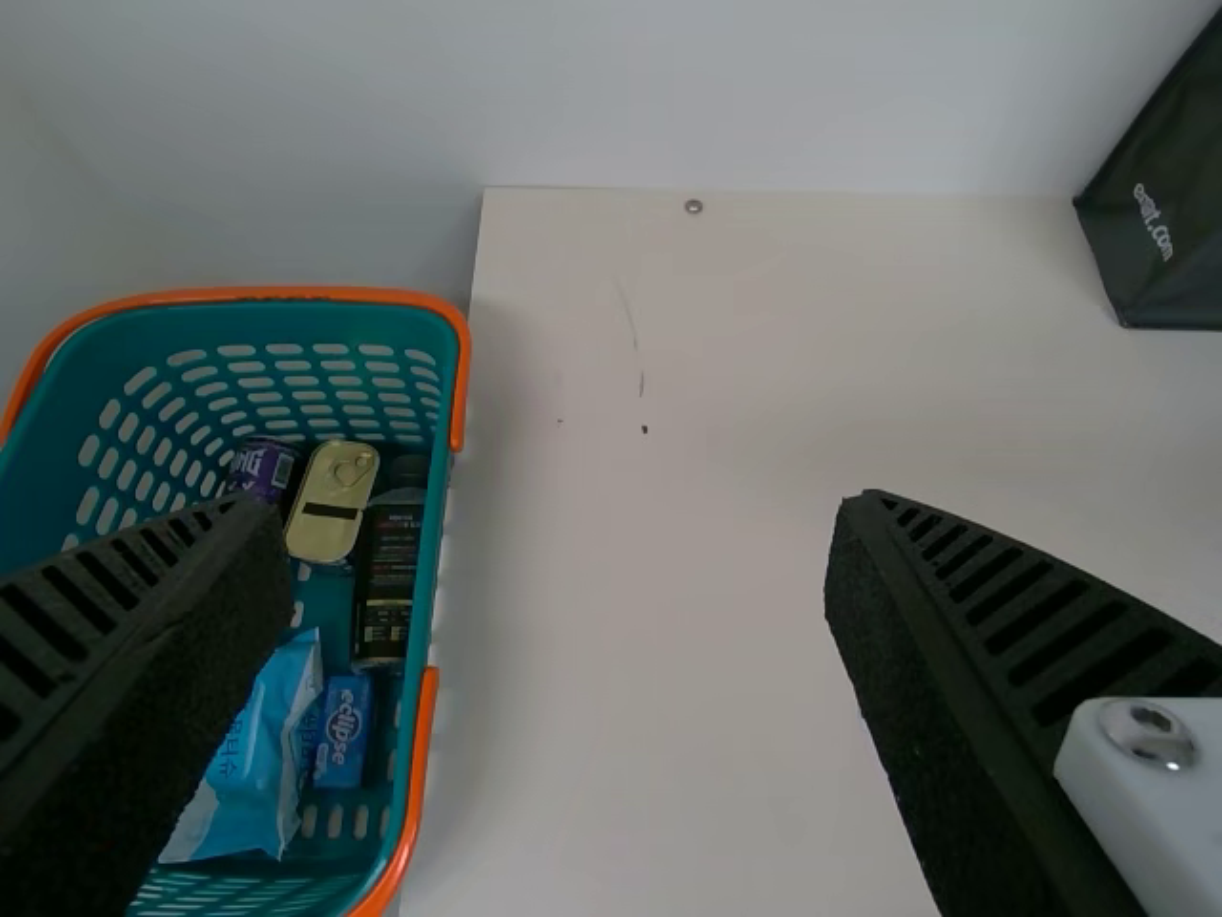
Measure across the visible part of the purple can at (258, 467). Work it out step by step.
Real size: about 4.8 cm
Edge pixels: (234, 459), (292, 480)
Size in pixels = sqrt((292 - 234)^2 + (480 - 459)^2) = 62 px
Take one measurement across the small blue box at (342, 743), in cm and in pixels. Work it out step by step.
Real size: about 7.5 cm
Edge pixels: (336, 788), (353, 675)
Size in pixels = sqrt((353 - 336)^2 + (788 - 675)^2) = 114 px
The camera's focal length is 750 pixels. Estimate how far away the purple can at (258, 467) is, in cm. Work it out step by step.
Depth = focal length * real size / size in pixels = 750 * 4.8 / 62 = 58.1 cm
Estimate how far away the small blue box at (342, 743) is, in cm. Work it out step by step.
Depth = focal length * real size / size in pixels = 750 * 7.5 / 114 = 49.3 cm
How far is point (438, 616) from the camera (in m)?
0.448
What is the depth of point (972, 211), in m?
0.604
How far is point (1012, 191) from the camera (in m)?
0.611
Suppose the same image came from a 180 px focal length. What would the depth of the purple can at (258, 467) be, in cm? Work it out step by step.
Depth = focal length * real size / size in pixels = 180 * 4.8 / 62 = 13.9 cm
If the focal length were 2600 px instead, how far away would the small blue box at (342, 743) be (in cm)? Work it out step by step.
Depth = focal length * real size / size in pixels = 2600 * 7.5 / 114 = 171.1 cm
